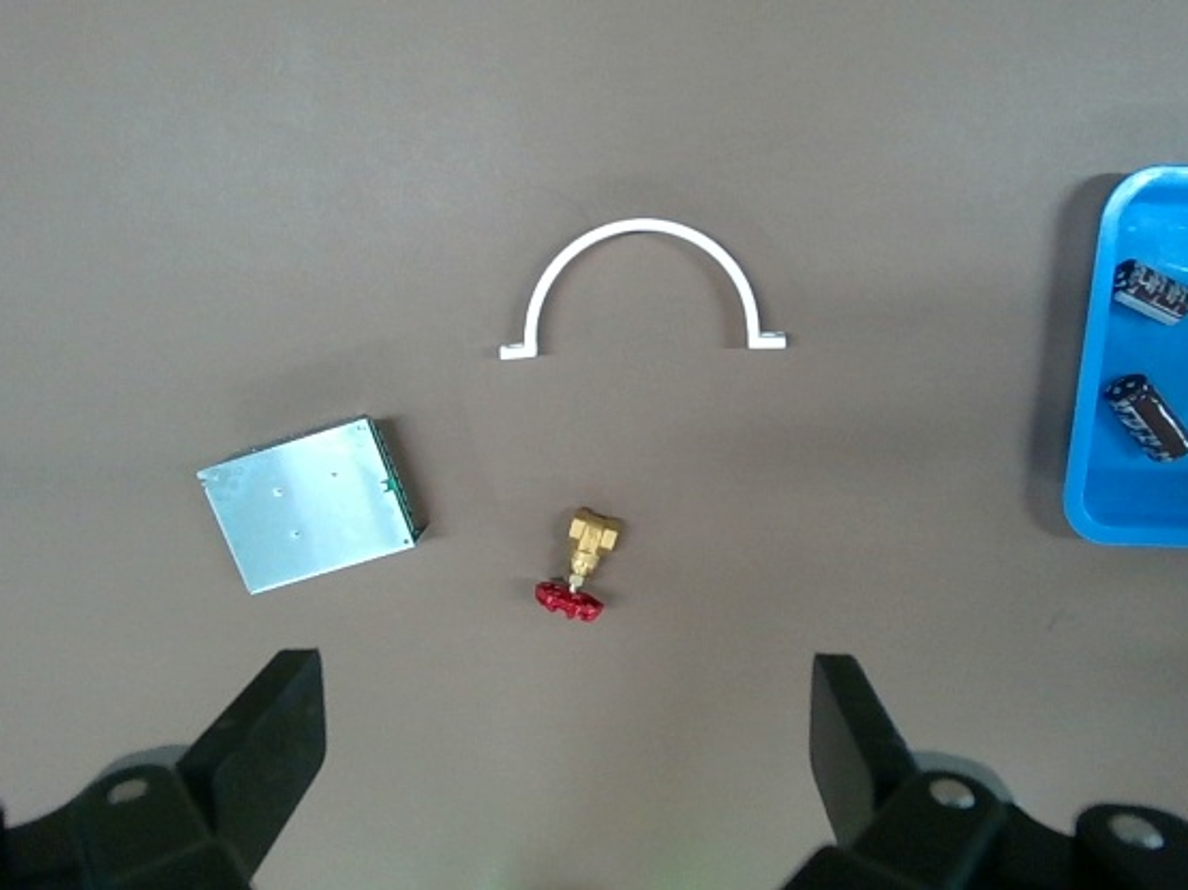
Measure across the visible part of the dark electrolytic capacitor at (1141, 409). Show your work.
Actual size ≈ 6.7 cm
Opposite edges: (1118, 379), (1178, 457)
Size in pixels = √((1178 - 1118)² + (457 - 379)²) = 98 px
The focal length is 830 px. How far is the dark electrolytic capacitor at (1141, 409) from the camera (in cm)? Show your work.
Depth = focal length × actual size / size in pixels = 830 × 6.7 / 98 = 56.7 cm
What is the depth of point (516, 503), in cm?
62.3
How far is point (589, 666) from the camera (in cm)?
64.8
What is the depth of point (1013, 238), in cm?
57.9
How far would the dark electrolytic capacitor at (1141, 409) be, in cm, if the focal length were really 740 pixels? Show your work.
Depth = focal length × actual size / size in pixels = 740 × 6.7 / 98 = 50.6 cm
